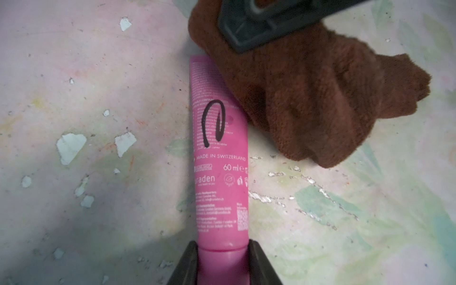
* **the crumpled brown cloth @ x=308, y=99 L-R distance from jaws:** Right 3.7 cm
* **horizontal and vertical end effector correction for the pink toothpaste tube @ x=220, y=173:** Left 0.2 cm, up 3.7 cm
* **approach-axis distance from the gripper tips to the pink toothpaste tube @ x=220, y=173:** 1.3 cm
